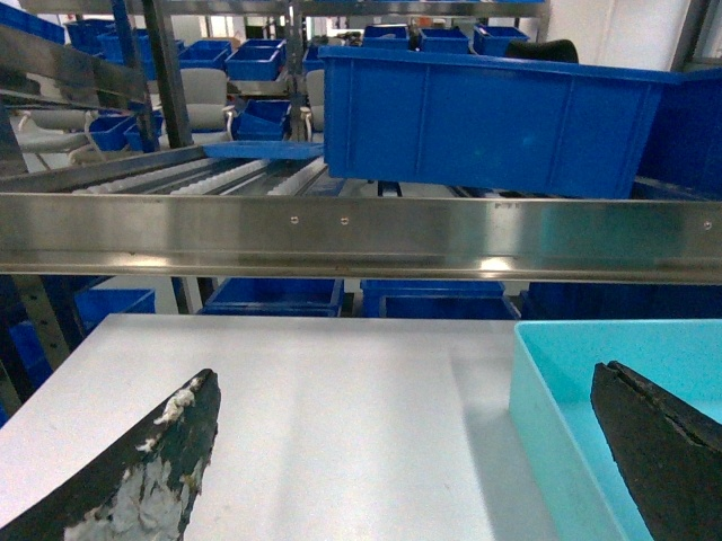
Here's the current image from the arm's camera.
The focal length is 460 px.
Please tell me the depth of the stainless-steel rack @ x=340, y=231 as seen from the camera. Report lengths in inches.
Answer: 20.7 in or so.
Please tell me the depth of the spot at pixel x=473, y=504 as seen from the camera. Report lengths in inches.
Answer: 14.7 in or so.
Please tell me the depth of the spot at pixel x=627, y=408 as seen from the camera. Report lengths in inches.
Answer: 3.6 in or so.
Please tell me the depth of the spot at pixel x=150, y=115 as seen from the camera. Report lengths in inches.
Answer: 50.0 in or so.
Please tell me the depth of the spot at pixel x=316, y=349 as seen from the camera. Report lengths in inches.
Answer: 22.4 in or so.
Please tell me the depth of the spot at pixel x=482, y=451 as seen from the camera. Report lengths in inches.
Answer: 16.6 in or so.
